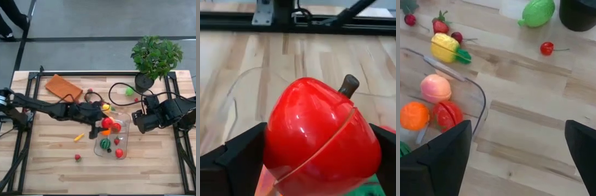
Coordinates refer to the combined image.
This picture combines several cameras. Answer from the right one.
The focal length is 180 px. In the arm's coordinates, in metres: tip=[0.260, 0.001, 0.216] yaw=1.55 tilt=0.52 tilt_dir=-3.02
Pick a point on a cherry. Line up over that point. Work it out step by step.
Cherry: pixel (546, 48)
Where the gripper would land: (520, 125)
Gap right in the image ≈ 0.051 m
Gap up in the image ≈ 0.147 m
Image right, in the arm's axes = (cos(yaw), sin(yaw)) = (cos(1.55), sin(1.55)) = (0.021, 1.000)
Image up, in the arm's axes = (-sin(yaw), cos(yaw)) = (-1.000, 0.021)
Move = gap right × image right + gap up × image up = 0.051 × (0.021, 1.000) + 0.147 × (-1.000, 0.021) = (-0.146, 0.054) m
New position = tip + move = (0.260, 0.001) + (-0.146, 0.054) = (0.114, 0.055) m
Distance to move = √((-0.146)² + 0.054²) = 0.156 m
Lined up before the move (within 0.02 m)? 0.156 ≥ 0.02, so no
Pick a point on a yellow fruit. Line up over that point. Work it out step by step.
Yellow fruit: pixel (444, 46)
Where the gripper would land: (520, 125)
Gap right in the image ≈ -0.138 m
Gap up in the image ≈ 0.141 m
Image right, in the arm's axes = (cos(yaw), sin(yaw)) = (cos(1.55), sin(1.55)) = (0.021, 1.000)
Image up, in the arm's axes = (-sin(yaw), cos(yaw)) = (-1.000, 0.021)
Move = gap right × image right + gap up × image up = -0.138 × (0.021, 1.000) + 0.141 × (-1.000, 0.021) = (-0.144, -0.135) m
New position = tip + move = (0.260, 0.001) + (-0.144, -0.135) = (0.116, -0.134) m
Distance to move = √((-0.144)² + (-0.135)²) = 0.197 m
Lined up before the move (within 0.02 m)? 0.197 ≥ 0.02, so no
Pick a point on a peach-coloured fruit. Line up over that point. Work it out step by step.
Peach-coloured fruit: pixel (435, 88)
Where the gripper would land: (520, 125)
Gap right in the image ≈ -0.146 m
Gap up in the image ≈ 0.062 m
Image right, in the arm's axes = (cos(yaw), sin(yaw)) = (cos(1.55), sin(1.55)) = (0.021, 1.000)
Image up, in the arm's axes = (-sin(yaw), cos(yaw)) = (-1.000, 0.021)
Move = gap right × image right + gap up × image up = -0.146 × (0.021, 1.000) + 0.062 × (-1.000, 0.021) = (-0.065, -0.145) m
New position = tip + move = (0.260, 0.001) + (-0.065, -0.145) = (0.195, -0.144) m
Distance to move = √((-0.065)² + (-0.145)²) = 0.159 m
Lined up before the move (within 0.02 m)? 0.159 ≥ 0.02, so no
